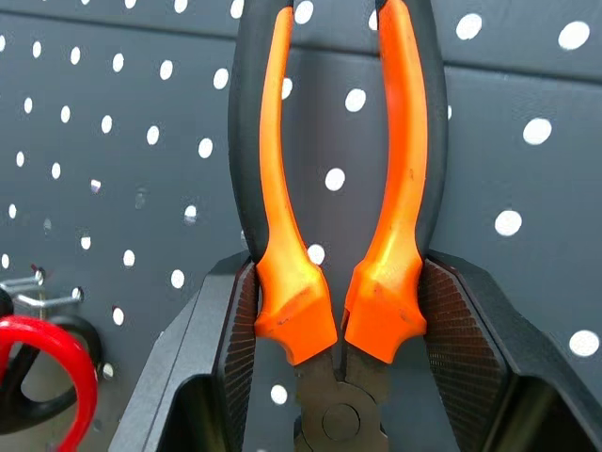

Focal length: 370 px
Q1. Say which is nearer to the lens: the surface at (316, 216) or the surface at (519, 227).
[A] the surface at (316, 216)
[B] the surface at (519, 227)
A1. [B] the surface at (519, 227)

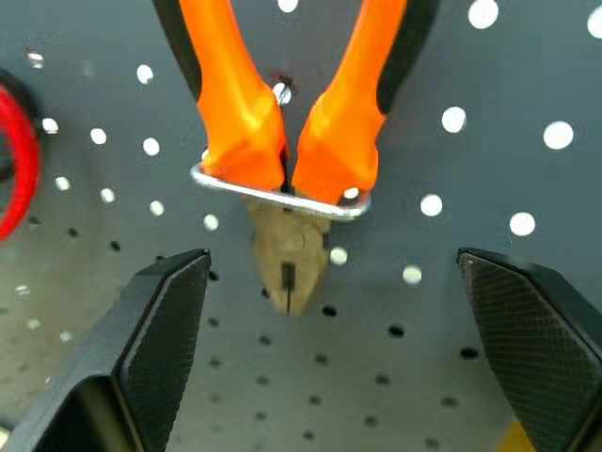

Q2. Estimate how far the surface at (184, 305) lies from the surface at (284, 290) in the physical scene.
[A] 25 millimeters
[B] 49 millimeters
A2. [B] 49 millimeters

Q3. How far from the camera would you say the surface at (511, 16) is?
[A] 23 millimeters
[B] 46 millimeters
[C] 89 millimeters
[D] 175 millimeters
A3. [C] 89 millimeters

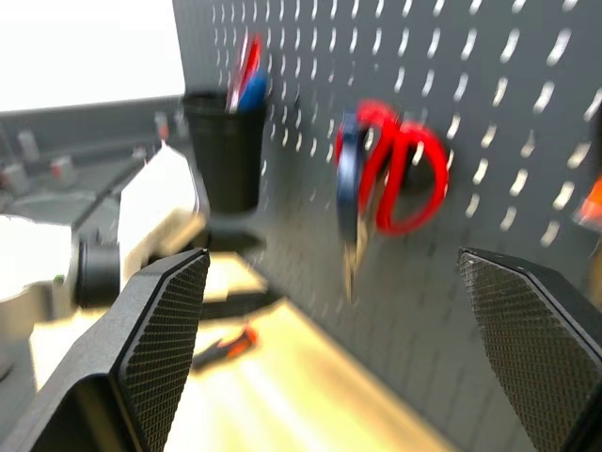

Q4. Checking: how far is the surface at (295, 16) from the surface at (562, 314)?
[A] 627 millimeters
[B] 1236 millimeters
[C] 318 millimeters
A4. [C] 318 millimeters

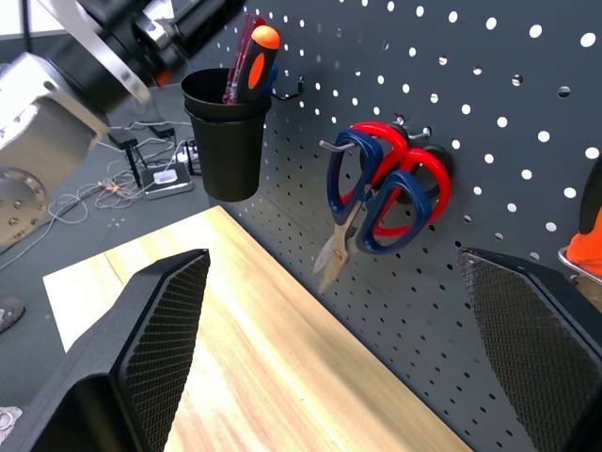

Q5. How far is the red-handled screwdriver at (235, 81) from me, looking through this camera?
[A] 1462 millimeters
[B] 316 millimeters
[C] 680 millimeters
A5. [B] 316 millimeters

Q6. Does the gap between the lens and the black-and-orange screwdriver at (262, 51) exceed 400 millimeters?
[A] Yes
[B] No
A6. [B] No

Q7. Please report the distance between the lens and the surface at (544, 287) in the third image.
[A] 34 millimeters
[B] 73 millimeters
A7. [B] 73 millimeters

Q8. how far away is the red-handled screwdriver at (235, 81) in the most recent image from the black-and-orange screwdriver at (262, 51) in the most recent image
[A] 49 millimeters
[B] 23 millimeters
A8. [A] 49 millimeters

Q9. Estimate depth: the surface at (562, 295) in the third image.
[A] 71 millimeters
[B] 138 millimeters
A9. [A] 71 millimeters

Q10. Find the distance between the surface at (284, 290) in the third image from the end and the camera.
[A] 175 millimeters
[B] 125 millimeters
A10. [B] 125 millimeters

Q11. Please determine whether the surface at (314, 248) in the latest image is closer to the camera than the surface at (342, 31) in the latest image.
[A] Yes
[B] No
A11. [B] No

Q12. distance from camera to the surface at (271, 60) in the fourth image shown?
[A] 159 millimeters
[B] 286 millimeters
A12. [B] 286 millimeters

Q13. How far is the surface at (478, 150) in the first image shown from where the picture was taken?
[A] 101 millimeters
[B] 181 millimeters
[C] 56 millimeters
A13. [A] 101 millimeters

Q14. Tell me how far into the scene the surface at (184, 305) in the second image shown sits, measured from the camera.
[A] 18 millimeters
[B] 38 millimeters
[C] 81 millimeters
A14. [C] 81 millimeters

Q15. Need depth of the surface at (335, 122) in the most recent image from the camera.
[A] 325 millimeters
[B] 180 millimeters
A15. [A] 325 millimeters

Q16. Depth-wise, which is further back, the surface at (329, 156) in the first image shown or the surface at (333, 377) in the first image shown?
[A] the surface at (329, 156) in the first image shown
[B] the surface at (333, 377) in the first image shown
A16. [A] the surface at (329, 156) in the first image shown

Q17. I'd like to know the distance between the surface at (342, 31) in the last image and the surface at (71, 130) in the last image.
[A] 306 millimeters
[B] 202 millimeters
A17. [B] 202 millimeters

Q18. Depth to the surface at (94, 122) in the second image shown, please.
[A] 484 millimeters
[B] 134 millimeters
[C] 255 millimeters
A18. [B] 134 millimeters

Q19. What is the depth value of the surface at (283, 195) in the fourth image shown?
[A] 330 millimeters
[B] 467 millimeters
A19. [B] 467 millimeters

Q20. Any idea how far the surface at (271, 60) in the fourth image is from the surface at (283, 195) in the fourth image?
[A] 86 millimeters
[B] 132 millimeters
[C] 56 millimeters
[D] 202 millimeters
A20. [D] 202 millimeters

